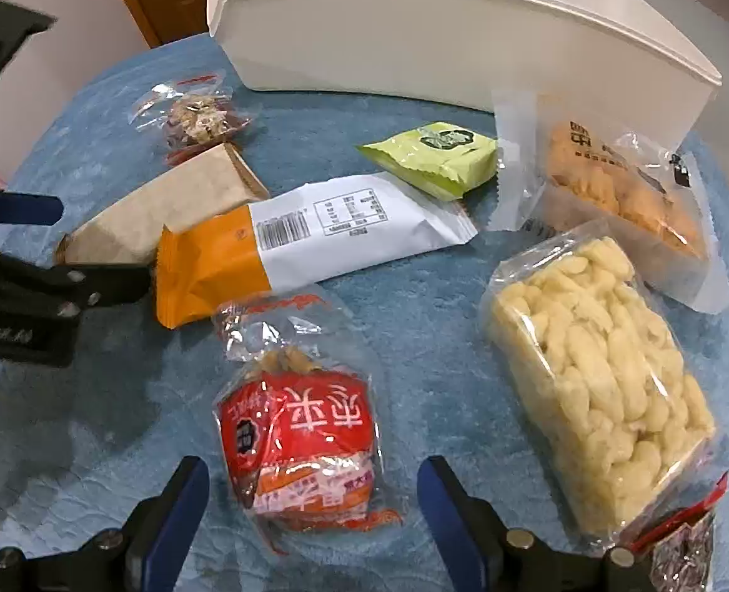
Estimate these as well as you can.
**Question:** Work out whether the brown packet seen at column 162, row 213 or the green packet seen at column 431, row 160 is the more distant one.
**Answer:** The brown packet.

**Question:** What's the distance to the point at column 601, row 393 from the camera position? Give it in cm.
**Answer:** 9.3 cm.

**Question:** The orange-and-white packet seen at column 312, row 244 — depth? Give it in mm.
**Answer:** 141 mm.

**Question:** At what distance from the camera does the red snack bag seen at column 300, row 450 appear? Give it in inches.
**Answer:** 3.7 in.

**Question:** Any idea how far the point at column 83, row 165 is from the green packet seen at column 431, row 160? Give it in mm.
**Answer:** 272 mm.

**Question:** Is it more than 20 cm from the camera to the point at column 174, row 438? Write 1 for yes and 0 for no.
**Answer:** 0

